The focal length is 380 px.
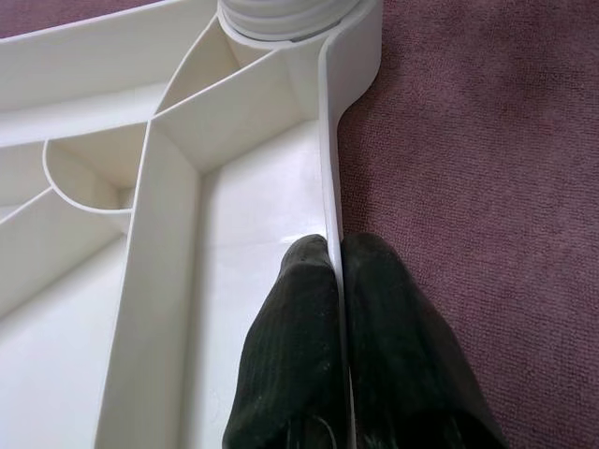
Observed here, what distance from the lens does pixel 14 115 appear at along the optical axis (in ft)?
0.682

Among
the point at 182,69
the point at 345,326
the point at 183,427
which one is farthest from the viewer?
the point at 182,69

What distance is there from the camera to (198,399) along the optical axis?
0.117 m

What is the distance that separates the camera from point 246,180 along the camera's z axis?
5.73 inches

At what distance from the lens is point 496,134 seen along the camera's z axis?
12.8cm

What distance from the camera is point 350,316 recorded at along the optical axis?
0.068 m

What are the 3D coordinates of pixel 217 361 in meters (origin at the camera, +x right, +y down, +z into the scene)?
(-0.027, 0.044, 0.121)

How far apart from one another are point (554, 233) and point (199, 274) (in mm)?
114

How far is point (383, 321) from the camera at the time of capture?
0.199ft

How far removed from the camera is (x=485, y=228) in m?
0.117

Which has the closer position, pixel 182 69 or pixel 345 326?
pixel 345 326

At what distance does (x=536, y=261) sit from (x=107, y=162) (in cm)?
15.7

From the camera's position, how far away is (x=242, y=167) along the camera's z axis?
0.148 metres

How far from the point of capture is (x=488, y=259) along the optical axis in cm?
11.2

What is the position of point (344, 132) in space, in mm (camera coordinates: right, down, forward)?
(16, -36, 149)

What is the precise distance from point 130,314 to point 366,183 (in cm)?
8.7

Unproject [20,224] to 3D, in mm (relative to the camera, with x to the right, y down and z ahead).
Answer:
(-104, 0, 140)

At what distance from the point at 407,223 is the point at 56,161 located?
0.427ft

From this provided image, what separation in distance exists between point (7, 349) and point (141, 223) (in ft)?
0.300

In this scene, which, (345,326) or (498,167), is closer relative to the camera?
(345,326)

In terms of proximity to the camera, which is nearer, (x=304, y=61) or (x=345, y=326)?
(x=345, y=326)

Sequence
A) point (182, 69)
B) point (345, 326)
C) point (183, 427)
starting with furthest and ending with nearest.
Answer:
point (182, 69) > point (183, 427) > point (345, 326)

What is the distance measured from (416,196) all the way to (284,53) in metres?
0.063
